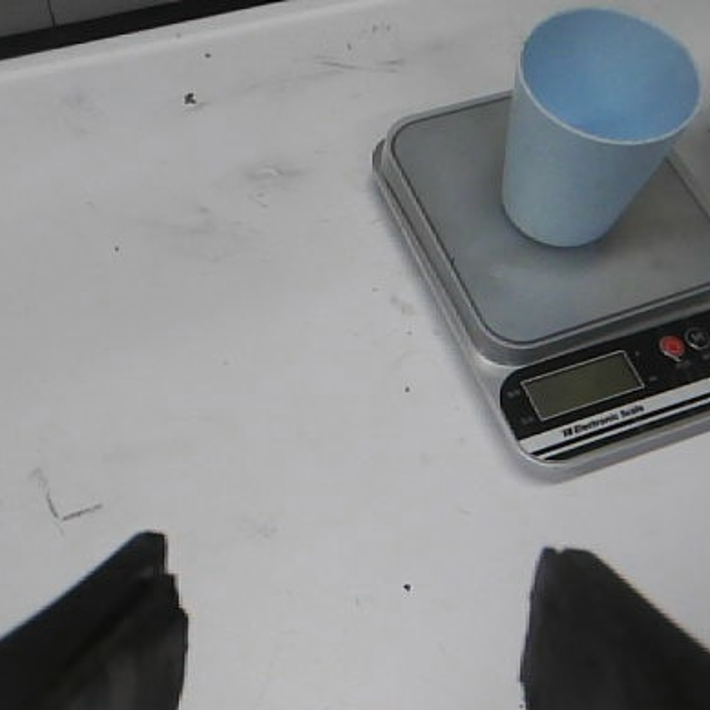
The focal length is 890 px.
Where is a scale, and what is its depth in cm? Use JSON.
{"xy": [610, 347], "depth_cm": 42.1}
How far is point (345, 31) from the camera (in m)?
0.541
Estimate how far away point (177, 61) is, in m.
0.519
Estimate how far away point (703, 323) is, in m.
0.432
